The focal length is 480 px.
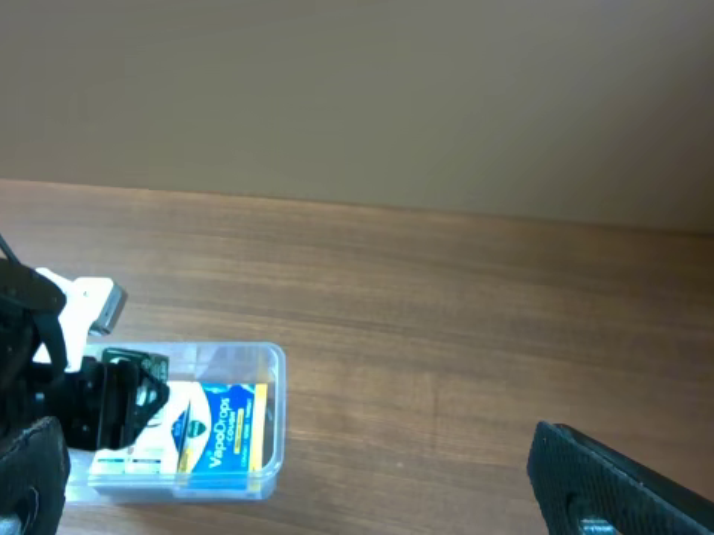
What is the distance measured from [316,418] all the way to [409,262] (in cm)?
26.6

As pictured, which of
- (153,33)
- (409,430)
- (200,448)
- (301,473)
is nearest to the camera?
(200,448)

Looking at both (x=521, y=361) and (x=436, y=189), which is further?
(x=436, y=189)

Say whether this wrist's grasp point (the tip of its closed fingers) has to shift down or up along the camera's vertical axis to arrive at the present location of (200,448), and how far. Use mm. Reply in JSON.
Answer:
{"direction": "down", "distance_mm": 139}

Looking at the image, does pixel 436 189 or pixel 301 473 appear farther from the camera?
pixel 436 189

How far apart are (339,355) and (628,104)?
46.4cm

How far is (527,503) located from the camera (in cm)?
48.5

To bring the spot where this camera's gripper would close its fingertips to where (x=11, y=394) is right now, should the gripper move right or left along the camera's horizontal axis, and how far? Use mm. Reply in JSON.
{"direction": "left", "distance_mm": 202}

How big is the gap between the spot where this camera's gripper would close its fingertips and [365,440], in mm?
445

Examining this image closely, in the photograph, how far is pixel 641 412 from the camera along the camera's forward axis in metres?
0.561

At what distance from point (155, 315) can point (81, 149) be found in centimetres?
32.2

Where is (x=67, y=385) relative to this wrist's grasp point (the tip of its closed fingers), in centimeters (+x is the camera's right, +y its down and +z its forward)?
(-19.6, 5.0, 22.9)

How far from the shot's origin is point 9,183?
76.2cm

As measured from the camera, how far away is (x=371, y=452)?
50.6cm

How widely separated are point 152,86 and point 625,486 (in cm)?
69.4

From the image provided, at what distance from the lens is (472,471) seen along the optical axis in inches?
19.71

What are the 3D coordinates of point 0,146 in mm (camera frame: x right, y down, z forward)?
(-573, -195, 719)

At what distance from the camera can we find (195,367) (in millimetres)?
490

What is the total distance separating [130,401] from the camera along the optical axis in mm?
350

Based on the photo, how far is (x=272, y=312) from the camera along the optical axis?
61.7 centimetres

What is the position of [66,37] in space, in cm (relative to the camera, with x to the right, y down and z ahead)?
(-37.1, -29.4, 57.9)

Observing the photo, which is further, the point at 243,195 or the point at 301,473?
the point at 243,195

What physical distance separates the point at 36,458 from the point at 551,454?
3.62 inches

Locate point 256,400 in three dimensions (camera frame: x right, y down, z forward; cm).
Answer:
(-10.5, 13.8, 49.4)

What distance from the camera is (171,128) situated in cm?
67.7

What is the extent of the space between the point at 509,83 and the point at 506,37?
0.058 metres

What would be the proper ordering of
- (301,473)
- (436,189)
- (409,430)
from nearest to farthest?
(301,473) < (409,430) < (436,189)
